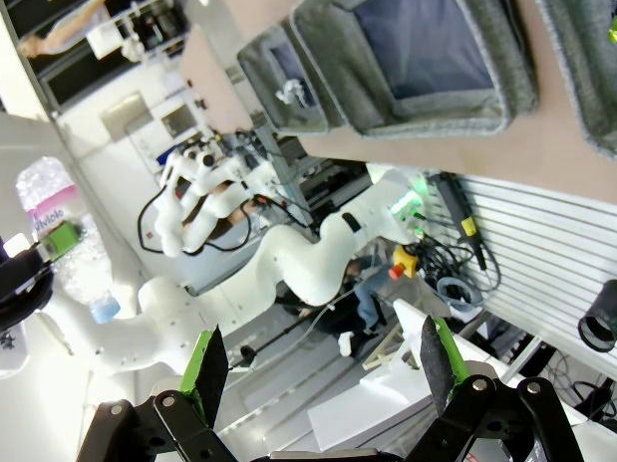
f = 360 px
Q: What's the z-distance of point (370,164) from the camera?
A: 101.4 cm
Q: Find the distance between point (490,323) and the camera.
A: 103.8 cm
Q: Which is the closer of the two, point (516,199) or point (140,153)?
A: point (516,199)
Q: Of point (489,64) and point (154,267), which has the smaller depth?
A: point (489,64)
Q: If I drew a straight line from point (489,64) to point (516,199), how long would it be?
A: 41.7 cm
